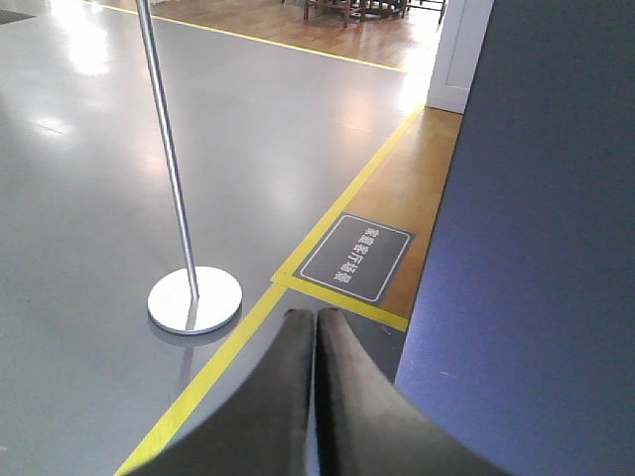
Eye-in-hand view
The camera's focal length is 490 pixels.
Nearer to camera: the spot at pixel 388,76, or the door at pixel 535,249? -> The door at pixel 535,249.
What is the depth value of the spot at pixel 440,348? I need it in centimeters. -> It's about 64.5 centimeters away.
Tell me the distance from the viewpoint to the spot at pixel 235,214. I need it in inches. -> It's roughly 76.6 inches from the lens.
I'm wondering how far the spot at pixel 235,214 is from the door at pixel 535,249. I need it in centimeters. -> roughly 153.1 centimeters
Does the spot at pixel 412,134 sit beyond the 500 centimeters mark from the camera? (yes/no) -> No
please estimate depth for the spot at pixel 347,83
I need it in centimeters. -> About 334.6 centimeters from the camera.
